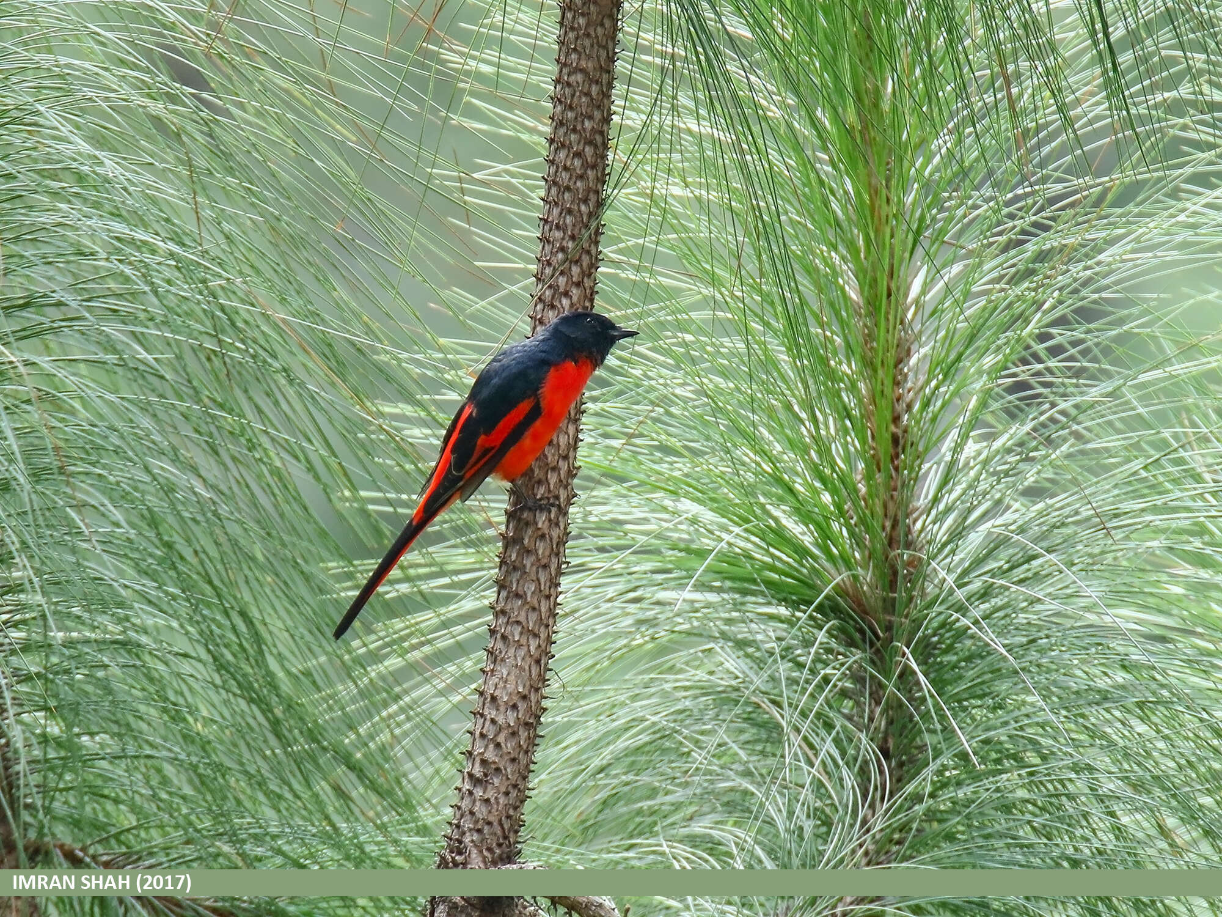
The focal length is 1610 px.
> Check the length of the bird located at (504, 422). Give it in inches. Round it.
I'd guess 7 inches.
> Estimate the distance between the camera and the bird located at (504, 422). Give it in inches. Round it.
26 inches or so.
